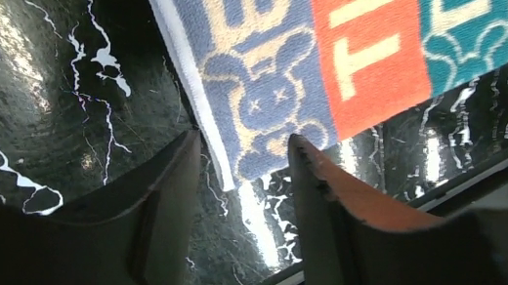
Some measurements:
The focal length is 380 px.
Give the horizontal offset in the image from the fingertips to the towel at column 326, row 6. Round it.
My estimate is 4 cm right.
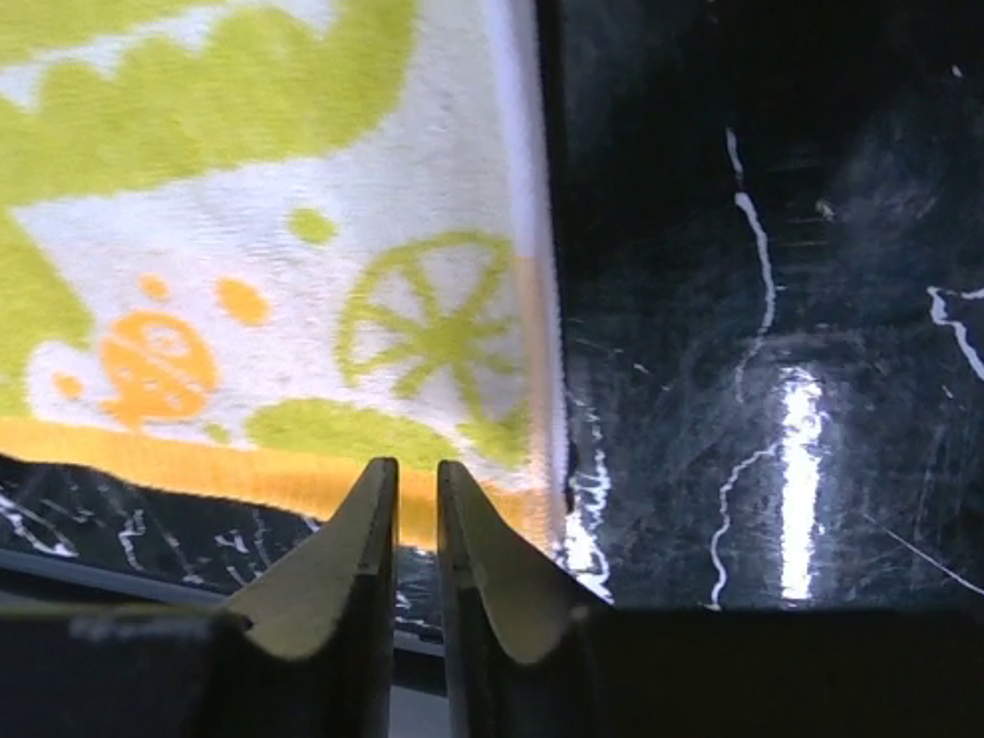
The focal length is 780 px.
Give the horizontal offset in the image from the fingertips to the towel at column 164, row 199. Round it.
My estimate is 5 cm left.
